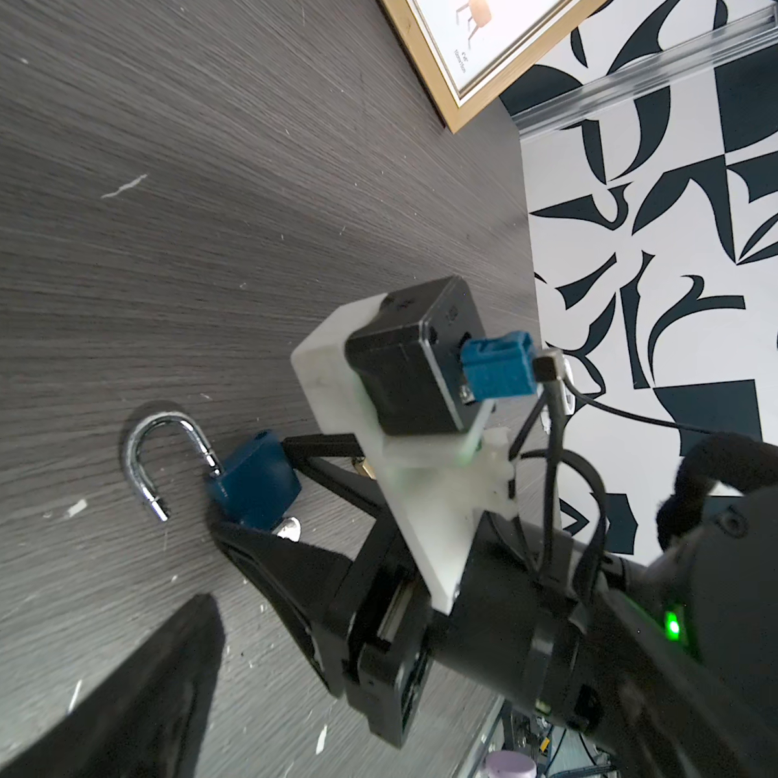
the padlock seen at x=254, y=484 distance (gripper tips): 126 mm
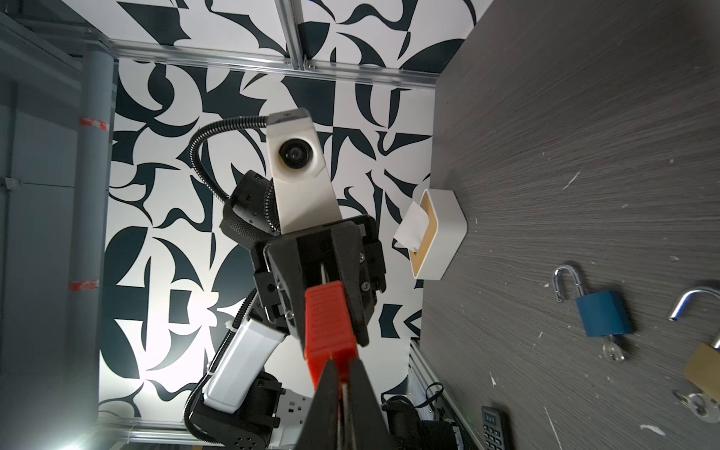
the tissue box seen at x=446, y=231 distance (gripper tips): 448 mm
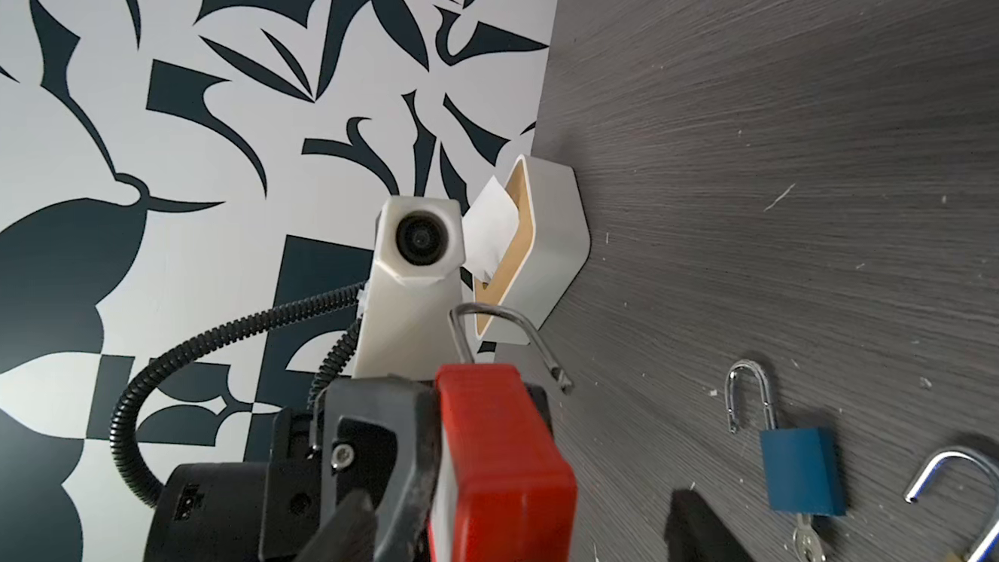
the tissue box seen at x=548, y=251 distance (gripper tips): 381 mm
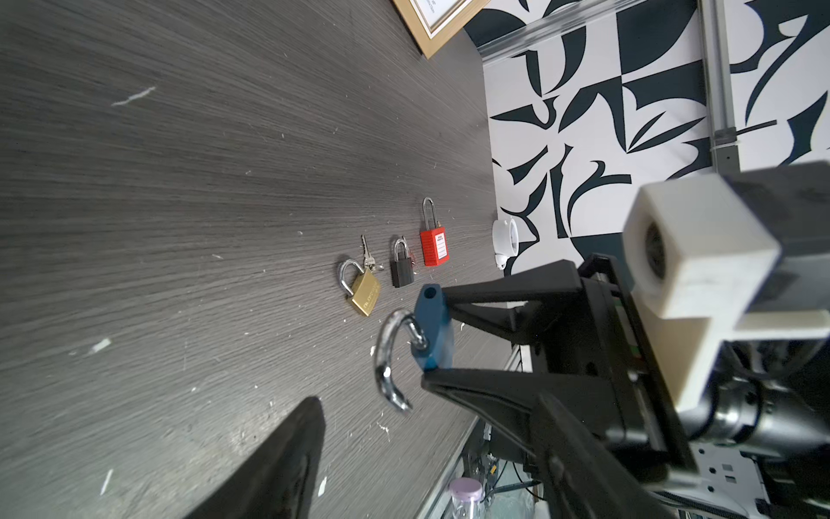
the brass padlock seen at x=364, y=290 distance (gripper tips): 190 mm
